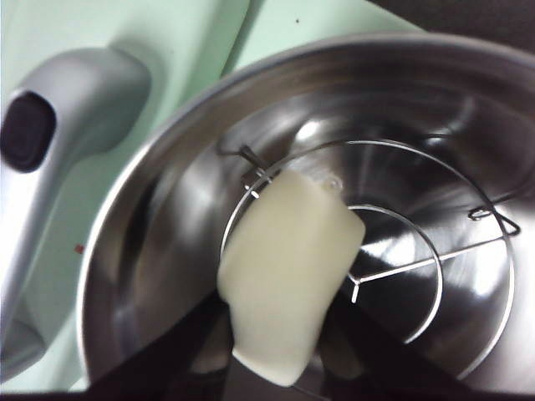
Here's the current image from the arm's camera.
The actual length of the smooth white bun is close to 0.054 m.
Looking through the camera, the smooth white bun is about 0.096 m away.
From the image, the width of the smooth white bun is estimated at 0.032 m.
